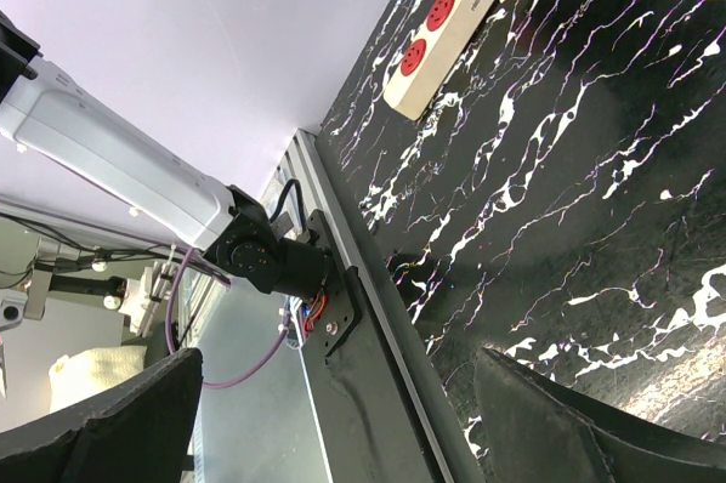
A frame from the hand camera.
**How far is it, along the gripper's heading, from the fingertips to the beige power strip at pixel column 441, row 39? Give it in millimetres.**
Approx. 383 millimetres.

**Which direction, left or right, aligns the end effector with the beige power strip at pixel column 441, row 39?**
Right.

